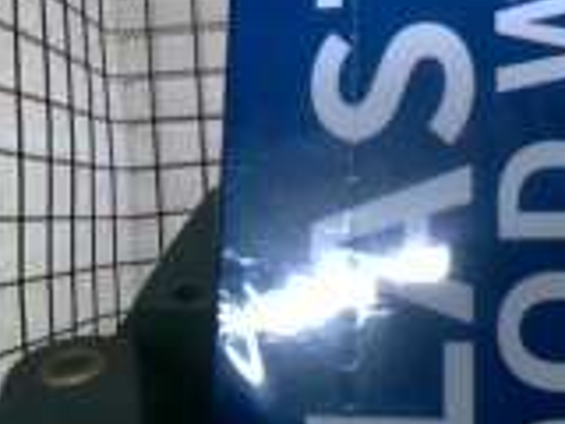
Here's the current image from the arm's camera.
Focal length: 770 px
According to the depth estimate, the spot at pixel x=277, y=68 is 7.5 cm from the camera.
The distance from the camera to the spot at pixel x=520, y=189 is 6.7 cm.
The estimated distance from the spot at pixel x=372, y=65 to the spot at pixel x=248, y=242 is 2.0 cm.
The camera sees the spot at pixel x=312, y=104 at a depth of 7.3 cm.
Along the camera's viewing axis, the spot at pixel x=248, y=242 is 7.4 cm out.
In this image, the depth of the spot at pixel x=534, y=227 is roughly 6.6 cm.
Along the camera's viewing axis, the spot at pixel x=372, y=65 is 7.2 cm out.
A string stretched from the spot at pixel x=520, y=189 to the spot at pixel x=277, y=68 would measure 2.6 cm.
